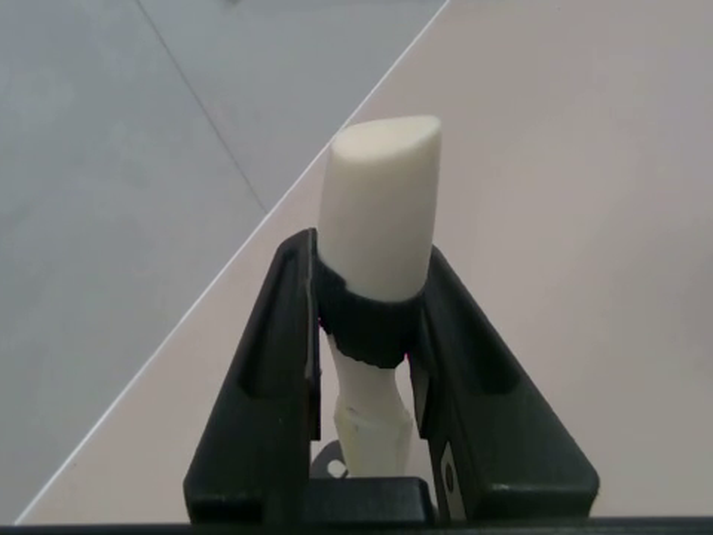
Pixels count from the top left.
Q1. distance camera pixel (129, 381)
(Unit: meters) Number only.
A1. 0.610

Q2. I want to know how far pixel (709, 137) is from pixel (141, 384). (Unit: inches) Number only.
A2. 31.9

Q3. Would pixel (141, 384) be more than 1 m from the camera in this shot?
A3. no

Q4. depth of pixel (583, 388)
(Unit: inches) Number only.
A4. 18.6

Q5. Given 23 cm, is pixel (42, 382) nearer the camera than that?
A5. no

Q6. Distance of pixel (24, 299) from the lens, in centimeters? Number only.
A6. 47.9

